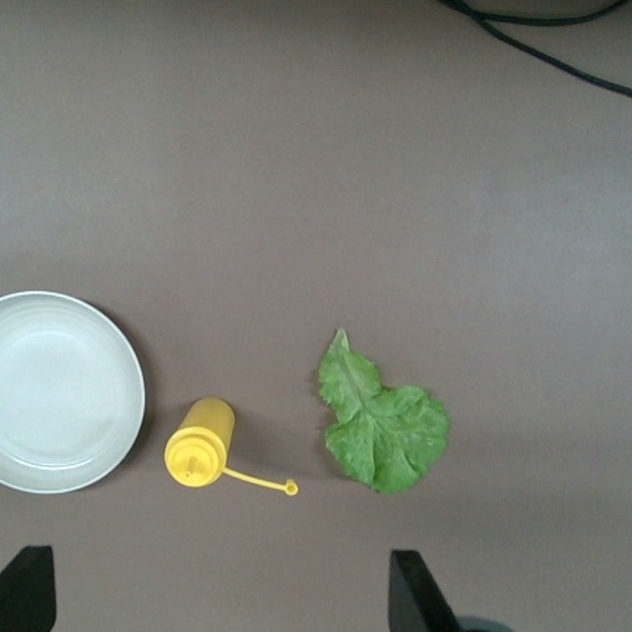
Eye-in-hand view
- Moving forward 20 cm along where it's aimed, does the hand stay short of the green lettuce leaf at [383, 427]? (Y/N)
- Y
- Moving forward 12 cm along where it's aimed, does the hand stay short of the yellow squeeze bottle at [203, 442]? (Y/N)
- Y
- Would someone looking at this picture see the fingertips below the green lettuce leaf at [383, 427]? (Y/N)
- Y.
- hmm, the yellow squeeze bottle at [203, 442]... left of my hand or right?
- To center on the yellow squeeze bottle at [203, 442], the arm must translate left.
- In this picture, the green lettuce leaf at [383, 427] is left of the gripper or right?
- For alignment with the green lettuce leaf at [383, 427], the direction of travel is right.
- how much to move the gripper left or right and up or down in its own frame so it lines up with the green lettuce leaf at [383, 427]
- The in-plane displacement from the gripper axis to the green lettuce leaf at [383, 427] amounts to 13.0 cm right and 5.7 cm down.
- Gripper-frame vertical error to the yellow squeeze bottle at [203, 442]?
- The TCP, moving up or down in gripper coordinates to center on the yellow squeeze bottle at [203, 442], needs to go 3.5 cm down.
